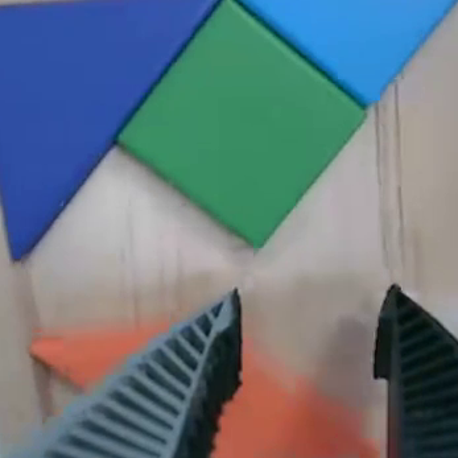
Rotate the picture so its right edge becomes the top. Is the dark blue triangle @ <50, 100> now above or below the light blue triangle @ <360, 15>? Below
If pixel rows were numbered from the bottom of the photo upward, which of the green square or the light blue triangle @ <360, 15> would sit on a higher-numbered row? The light blue triangle
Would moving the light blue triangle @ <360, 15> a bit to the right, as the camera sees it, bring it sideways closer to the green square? No
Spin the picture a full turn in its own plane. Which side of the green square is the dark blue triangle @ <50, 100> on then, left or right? Left
